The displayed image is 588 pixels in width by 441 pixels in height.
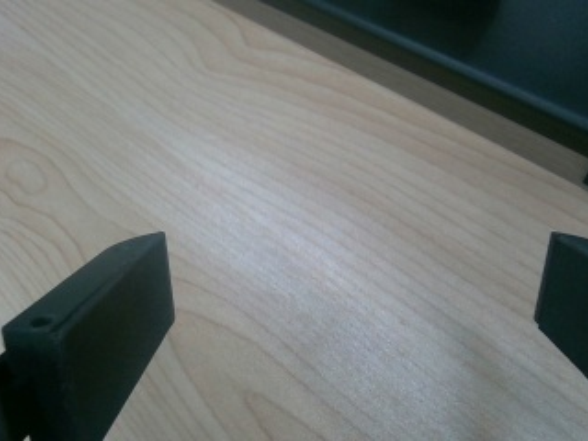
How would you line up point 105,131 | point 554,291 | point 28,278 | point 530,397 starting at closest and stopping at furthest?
point 554,291 → point 530,397 → point 28,278 → point 105,131

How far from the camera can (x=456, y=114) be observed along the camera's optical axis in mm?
187

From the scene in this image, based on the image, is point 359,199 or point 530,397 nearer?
point 530,397

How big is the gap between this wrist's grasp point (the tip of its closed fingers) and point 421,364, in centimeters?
4.9

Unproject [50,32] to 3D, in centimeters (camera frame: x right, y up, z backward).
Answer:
(-15.2, 11.8, -25.9)

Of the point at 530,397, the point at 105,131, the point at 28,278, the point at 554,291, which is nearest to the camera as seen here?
the point at 554,291

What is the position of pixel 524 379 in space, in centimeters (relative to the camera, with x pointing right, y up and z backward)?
(7.2, -5.0, -12.0)

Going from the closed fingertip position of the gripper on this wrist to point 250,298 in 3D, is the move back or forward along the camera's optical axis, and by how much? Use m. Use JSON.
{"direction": "forward", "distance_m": 0.035}

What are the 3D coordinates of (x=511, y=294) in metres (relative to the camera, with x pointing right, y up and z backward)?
(0.077, -0.026, -0.135)

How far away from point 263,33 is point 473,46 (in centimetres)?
11.9

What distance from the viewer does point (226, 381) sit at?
0.131 metres

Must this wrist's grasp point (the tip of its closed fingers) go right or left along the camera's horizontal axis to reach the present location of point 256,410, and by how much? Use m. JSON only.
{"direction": "left", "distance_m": 0.028}

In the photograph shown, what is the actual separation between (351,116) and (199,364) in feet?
0.426

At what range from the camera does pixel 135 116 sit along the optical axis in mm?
208

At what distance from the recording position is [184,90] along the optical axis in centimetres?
21.6

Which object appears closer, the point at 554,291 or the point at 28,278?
the point at 554,291

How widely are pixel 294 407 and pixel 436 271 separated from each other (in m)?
0.068

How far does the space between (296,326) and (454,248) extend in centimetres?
6.6

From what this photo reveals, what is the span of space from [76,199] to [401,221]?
140mm

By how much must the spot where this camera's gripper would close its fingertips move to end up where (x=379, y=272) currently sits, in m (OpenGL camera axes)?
(0.016, -0.013, -0.035)

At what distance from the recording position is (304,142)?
187mm

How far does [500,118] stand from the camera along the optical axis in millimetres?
182

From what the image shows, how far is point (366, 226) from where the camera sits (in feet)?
0.518

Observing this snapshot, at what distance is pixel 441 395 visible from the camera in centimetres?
12.0

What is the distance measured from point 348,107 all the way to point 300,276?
0.094m

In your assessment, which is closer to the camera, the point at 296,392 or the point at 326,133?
the point at 296,392

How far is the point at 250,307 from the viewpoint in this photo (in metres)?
0.144
